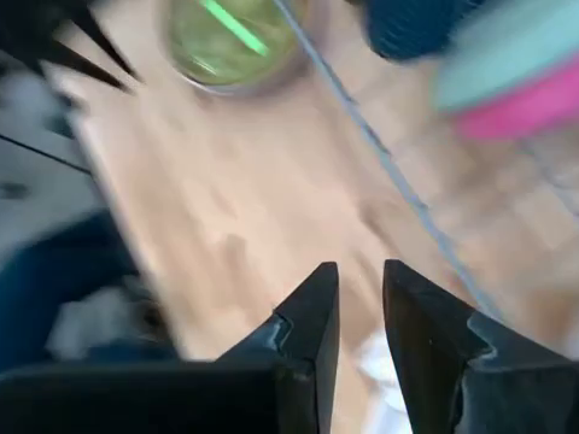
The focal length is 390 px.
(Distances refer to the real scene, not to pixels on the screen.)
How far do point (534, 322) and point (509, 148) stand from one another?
0.171m

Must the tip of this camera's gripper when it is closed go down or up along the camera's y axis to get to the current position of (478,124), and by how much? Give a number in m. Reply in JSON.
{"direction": "up", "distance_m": 0.076}

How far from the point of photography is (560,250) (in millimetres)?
352

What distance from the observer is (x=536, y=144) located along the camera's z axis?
36.5 centimetres

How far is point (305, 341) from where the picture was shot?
0.065 m

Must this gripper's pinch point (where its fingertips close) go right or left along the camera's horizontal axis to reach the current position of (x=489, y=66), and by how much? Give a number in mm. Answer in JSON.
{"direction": "right", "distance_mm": 92}

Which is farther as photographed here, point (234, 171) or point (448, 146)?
point (234, 171)

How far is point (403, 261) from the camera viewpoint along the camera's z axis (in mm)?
403

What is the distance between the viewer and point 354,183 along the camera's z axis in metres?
0.426

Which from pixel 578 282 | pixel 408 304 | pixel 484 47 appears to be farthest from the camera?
pixel 578 282

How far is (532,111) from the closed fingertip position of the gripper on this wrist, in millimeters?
163

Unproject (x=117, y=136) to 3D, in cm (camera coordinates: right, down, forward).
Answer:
(-22.7, -10.7, 54.1)

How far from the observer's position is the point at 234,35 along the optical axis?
465 mm

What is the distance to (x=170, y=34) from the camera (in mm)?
473

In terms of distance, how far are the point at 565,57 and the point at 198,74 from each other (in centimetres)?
38.2

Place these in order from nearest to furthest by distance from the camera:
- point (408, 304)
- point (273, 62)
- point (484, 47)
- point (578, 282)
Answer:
point (408, 304) → point (484, 47) → point (578, 282) → point (273, 62)

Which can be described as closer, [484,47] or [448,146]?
[484,47]

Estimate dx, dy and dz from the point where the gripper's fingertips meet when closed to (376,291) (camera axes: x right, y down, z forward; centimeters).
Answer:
(7.3, 6.0, 30.3)

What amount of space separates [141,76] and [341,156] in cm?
29.6

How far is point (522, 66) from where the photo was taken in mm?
196

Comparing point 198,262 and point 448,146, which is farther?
point 198,262

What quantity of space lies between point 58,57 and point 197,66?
0.514 ft

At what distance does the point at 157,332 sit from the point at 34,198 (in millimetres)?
1366

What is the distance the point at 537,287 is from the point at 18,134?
71.87 inches

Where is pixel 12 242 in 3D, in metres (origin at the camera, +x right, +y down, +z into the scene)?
(-1.055, 0.099, 1.585)

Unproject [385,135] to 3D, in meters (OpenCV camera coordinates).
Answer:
(0.104, -0.088, 0.417)

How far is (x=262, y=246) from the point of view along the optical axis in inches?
18.08
